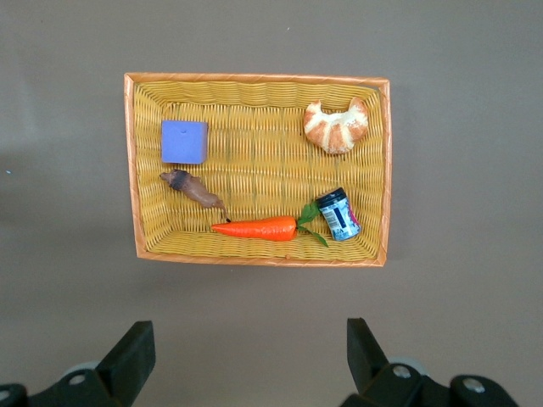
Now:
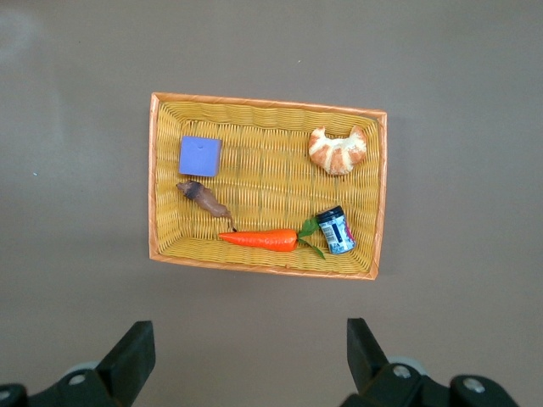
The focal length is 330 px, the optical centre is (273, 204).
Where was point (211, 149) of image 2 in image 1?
[196, 133]
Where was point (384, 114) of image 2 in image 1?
[387, 82]
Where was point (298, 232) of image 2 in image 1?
[297, 219]
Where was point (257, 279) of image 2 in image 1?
[256, 271]
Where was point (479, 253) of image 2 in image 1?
[496, 231]
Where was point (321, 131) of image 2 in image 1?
[317, 105]
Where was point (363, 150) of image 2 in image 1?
[364, 124]
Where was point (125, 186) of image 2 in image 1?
[106, 179]
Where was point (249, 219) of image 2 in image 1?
[243, 207]
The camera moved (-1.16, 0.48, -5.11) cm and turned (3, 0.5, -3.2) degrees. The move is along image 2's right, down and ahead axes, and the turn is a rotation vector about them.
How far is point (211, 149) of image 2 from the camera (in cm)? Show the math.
Same point in image 1: (196, 133)
Lens distortion: small
With the camera's turn undone = (196, 133) rotated by (-3, -0.5, 3.2) degrees = (197, 147)
Disparity in x = 197 - 211 = -14 px
Pixels from centre = 197 - 273 = -76 px
Depth = (focal length * move right - pixels from centre * move ahead) / disparity = (330 * (-1.16) - (-76) * (-5.11)) / (-14) = (-382.8 - 388.36) / (-14) = -771.16 / (-14) = 55.1 cm
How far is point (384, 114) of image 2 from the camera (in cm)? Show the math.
Same point in image 1: (387, 82)
Lens distortion: small
With the camera's turn undone = (387, 82) rotated by (-3, -0.5, 3.2) degrees = (388, 108)
Disparity in y = 108 - 114 = -6 px, too small to triangulate
Depth by eye ≈ 53.6 cm
